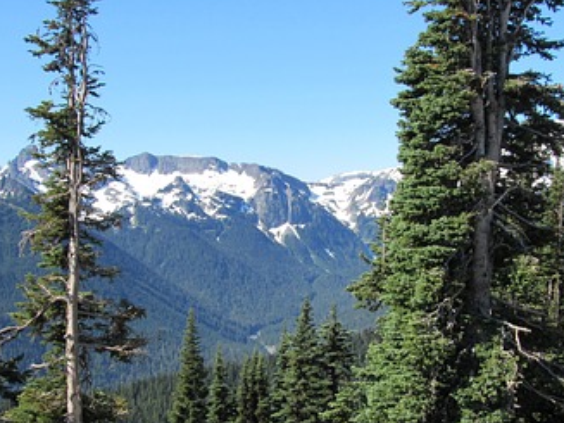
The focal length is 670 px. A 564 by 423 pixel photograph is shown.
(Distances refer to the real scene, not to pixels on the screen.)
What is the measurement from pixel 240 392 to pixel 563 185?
28748 mm

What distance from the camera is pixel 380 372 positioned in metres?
15.2

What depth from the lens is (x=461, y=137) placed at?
1515 cm

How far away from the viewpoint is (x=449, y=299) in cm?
1449

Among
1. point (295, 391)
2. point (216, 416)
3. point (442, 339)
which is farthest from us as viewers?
point (216, 416)

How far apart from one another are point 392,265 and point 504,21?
19.8ft

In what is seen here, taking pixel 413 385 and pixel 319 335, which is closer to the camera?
pixel 413 385

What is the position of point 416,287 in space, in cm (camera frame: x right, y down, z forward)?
(288, 162, 1420)

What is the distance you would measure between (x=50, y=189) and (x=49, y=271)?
7.38ft

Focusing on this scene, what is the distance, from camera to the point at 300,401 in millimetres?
39831

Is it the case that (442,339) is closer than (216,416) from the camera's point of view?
Yes

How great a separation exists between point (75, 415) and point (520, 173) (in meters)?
11.7

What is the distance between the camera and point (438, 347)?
1410cm

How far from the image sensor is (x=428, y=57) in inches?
617

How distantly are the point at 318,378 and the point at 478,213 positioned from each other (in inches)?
1061

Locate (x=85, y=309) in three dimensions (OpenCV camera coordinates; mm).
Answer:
(-4572, 2307, 15900)

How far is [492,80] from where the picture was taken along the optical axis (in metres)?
14.9

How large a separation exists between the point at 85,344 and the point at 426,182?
8683 millimetres

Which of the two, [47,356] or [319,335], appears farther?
[319,335]

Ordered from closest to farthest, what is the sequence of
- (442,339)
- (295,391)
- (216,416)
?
(442,339) → (295,391) → (216,416)

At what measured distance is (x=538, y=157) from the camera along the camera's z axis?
1546 cm

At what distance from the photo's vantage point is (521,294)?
16.3 m

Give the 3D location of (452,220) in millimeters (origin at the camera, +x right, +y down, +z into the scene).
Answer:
(3669, 188, 14254)
